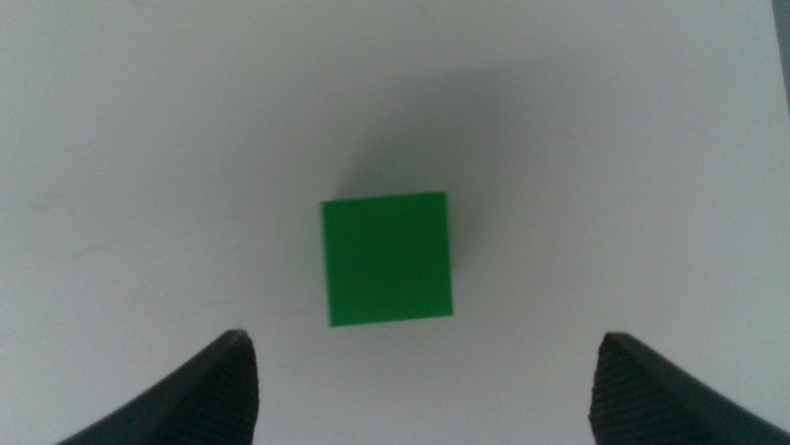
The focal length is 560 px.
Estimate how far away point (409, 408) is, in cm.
27.1
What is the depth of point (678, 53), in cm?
26.7
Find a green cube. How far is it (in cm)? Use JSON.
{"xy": [385, 230], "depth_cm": 21.7}
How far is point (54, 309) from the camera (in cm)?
26.2
